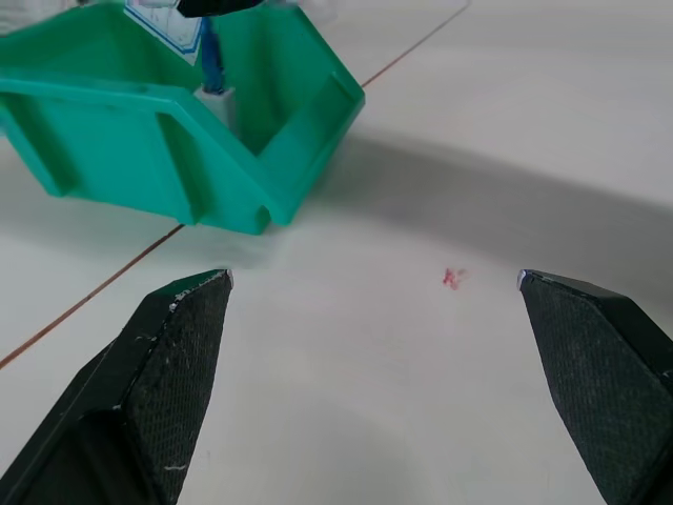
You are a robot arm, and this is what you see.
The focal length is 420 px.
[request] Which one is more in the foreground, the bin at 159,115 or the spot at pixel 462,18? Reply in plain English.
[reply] Comparing the bin at 159,115 with the spot at pixel 462,18, the nearer to the camera is the bin at 159,115.
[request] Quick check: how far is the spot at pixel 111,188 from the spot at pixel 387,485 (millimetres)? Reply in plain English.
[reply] The distance separating the spot at pixel 111,188 and the spot at pixel 387,485 is roughly 194 millimetres.
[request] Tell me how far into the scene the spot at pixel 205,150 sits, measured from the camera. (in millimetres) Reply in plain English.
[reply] Looking through the camera, the spot at pixel 205,150 is about 171 millimetres away.
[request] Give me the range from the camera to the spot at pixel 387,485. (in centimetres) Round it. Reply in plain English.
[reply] The camera sees the spot at pixel 387,485 at a depth of 13 centimetres.
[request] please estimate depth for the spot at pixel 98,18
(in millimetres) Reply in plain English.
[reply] The spot at pixel 98,18 sits 242 millimetres from the camera.
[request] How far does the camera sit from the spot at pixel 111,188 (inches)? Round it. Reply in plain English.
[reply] The spot at pixel 111,188 sits 9 inches from the camera.
